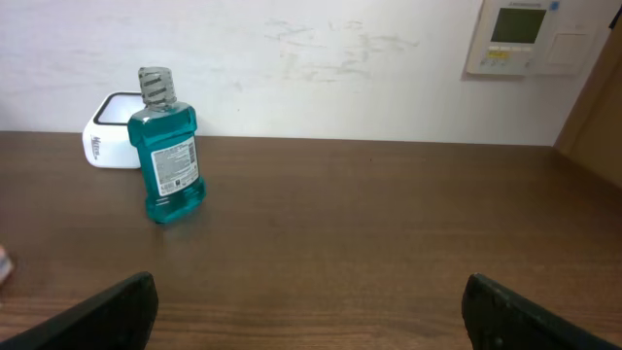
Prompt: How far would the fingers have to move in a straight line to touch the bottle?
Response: 29.7 cm away.

